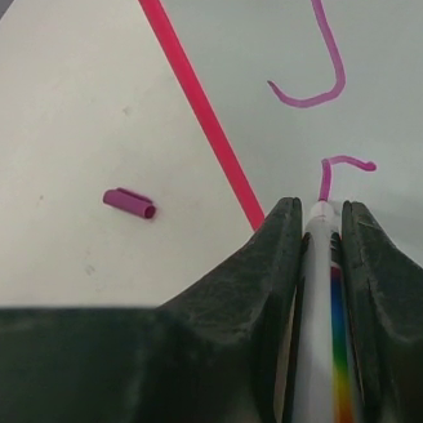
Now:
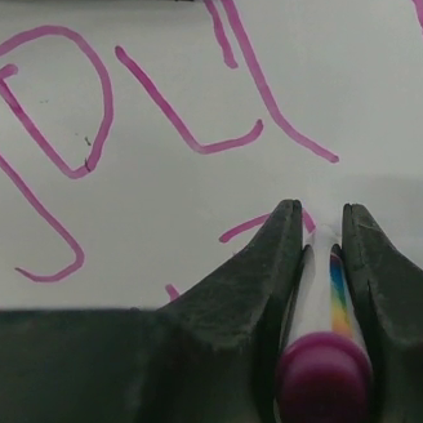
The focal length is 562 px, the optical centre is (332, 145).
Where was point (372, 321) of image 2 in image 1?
on the gripper
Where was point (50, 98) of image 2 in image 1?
out of view
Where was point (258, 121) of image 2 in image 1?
out of view
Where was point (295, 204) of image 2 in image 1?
on the gripper
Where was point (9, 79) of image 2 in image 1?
out of view
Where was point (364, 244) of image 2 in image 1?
on the gripper
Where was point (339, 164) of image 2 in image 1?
out of view
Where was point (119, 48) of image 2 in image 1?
out of view
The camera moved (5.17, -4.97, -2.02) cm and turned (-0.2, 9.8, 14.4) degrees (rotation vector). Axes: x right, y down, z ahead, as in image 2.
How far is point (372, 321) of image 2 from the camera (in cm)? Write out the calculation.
Match in image 1: it moves with the camera, so can't triangulate
Depth ≈ 7.1 cm
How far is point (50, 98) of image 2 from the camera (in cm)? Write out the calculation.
Match in image 1: out of view, so can't triangulate
Depth ≈ 15.6 cm
